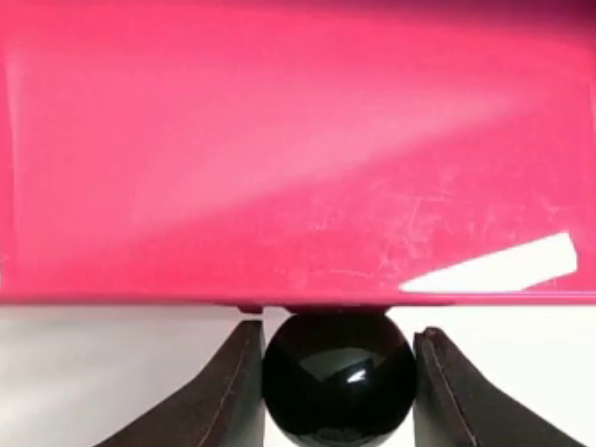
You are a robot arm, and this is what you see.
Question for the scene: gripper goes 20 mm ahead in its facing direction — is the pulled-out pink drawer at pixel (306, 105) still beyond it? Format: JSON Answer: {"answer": true}
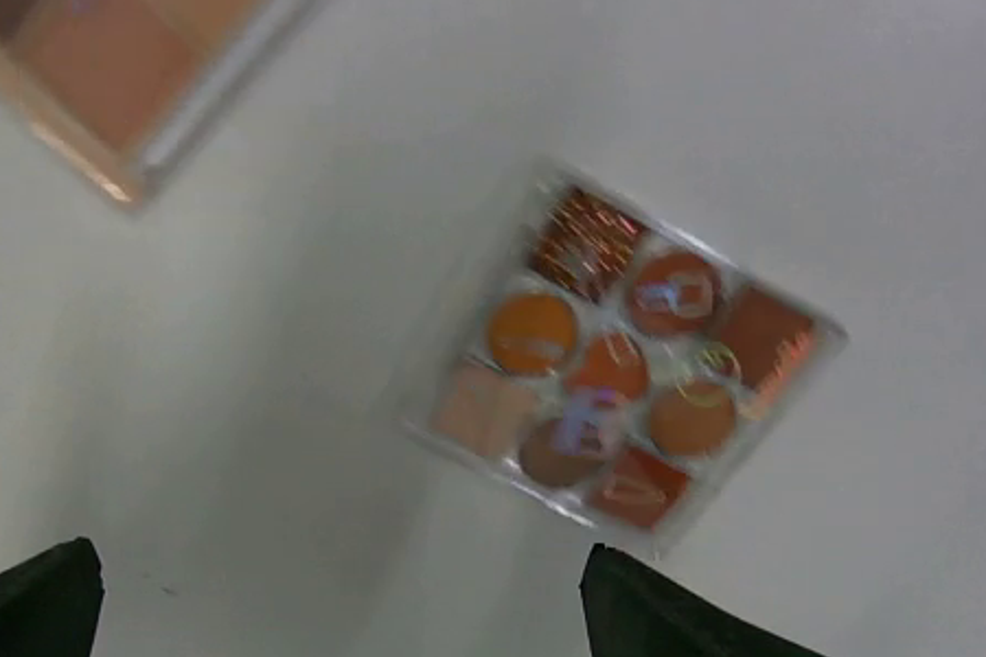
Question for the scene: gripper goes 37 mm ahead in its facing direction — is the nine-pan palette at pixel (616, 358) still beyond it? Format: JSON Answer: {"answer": true}
